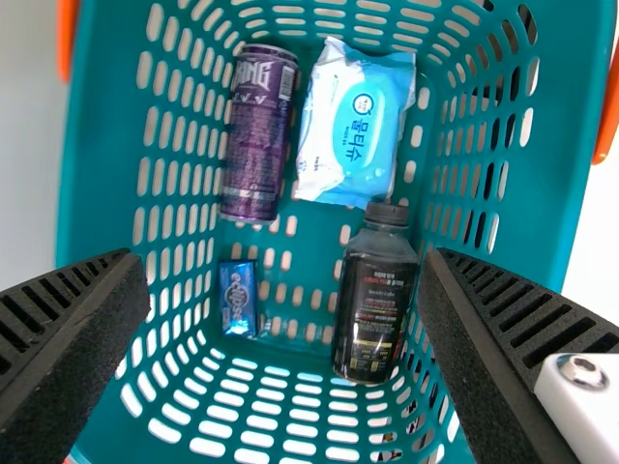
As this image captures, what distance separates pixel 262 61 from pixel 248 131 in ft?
0.196

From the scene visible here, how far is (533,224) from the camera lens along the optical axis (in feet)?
0.653

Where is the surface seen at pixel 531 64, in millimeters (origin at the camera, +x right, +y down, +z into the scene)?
(129, -94, 217)

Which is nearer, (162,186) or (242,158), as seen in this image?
(162,186)

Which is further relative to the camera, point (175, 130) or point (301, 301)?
point (301, 301)

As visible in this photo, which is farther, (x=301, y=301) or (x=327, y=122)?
(x=301, y=301)

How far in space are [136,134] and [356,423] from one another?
0.282 metres

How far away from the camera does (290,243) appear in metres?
0.392

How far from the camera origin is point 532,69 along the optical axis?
21.6 centimetres

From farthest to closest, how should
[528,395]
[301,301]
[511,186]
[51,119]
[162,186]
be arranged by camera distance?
[301,301], [51,119], [162,186], [511,186], [528,395]

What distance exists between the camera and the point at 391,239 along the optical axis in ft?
1.091

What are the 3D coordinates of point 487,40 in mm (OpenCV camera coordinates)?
(124, -129, 259)

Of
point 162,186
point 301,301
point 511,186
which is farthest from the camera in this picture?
point 301,301

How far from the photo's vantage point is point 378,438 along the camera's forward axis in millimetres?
299

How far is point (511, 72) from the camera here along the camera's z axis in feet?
0.777

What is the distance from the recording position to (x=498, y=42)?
0.815 feet

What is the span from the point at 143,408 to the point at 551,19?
1.178ft

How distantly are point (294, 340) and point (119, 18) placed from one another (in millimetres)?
323

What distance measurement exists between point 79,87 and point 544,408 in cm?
21.5

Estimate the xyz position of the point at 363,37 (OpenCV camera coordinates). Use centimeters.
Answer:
(4.7, -16.5, 32.7)

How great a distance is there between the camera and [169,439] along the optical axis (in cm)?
27.3

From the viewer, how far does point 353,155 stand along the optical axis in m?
0.338

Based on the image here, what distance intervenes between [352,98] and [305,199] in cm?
11.0
